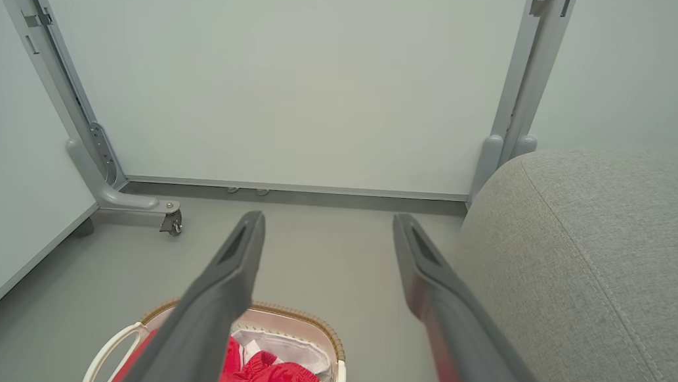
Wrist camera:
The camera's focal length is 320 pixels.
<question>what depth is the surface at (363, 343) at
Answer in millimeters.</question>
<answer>Looks like 572mm.</answer>
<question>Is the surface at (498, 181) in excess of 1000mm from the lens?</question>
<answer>No.</answer>
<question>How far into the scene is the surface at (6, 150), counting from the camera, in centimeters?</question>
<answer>Around 57.6cm.</answer>
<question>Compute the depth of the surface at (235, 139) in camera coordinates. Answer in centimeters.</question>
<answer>81.6cm or so.</answer>
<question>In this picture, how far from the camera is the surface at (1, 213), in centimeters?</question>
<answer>I'd say 56.3cm.</answer>
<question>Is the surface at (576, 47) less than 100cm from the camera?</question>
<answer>Yes.</answer>
